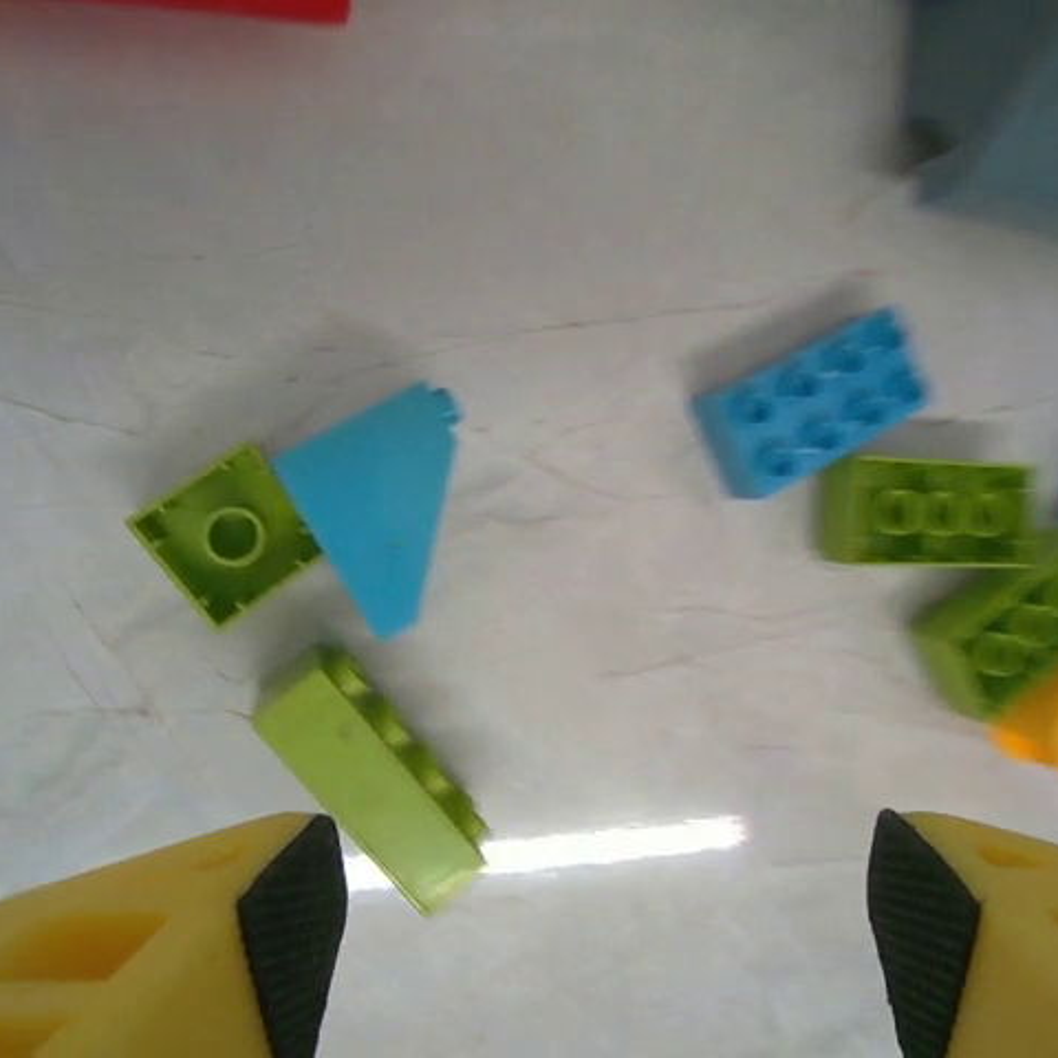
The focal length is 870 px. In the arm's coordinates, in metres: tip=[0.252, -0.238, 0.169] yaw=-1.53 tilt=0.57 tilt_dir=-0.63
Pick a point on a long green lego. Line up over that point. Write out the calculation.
Long green lego: at (375, 776)
Going straight down, the gripper lands at: (401, 657)
Offset right in the picture ~ -0.011 m
Offset up in the picture ~ -0.023 m
Picture right, in the arm's axes = (cos(yaw), sin(yaw)) = (cos(-1.53), sin(-1.53)) = (0.041, -0.999)
Picture up, in the arm's axes = (-sin(yaw), cos(yaw)) = (0.999, 0.041)
Move = offset right * picture right + offset up * picture up = -0.011 * (0.041, -0.999) + (-0.023) * (0.999, 0.041) = (-0.023, 0.010) m
Goal = tip + move = (0.252, -0.238) + (-0.023, 0.010) = (0.229, -0.228) m
Length of the move = sqrt((-0.023)**2 + 0.010**2) = 0.025 m
Lined up before moving (within 0.02 m)? 0.025 >= 0.02, so no
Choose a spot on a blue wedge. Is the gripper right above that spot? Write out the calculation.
Blue wedge: at (375, 508)
Going straight down, the gripper lands at: (401, 657)
Offset right in the picture ~ -0.010 m
Offset up in the picture ~ 0.039 m
Picture right, in the arm's axes = (cos(yaw), sin(yaw)) = (cos(-1.53), sin(-1.53)) = (0.041, -0.999)
Picture up, in the arm's axes = (-sin(yaw), cos(yaw)) = (0.999, 0.041)
Move = offset right * picture right + offset up * picture up = -0.010 * (0.041, -0.999) + 0.039 * (0.999, 0.041) = (0.039, 0.012) m
Goal = tip + move = (0.252, -0.238) + (0.039, 0.012) = (0.291, -0.226) m
Length of the move = sqrt(0.039**2 + 0.012**2) = 0.041 m
Lined up (within 0.02 m)? 0.041 >= 0.02, so no
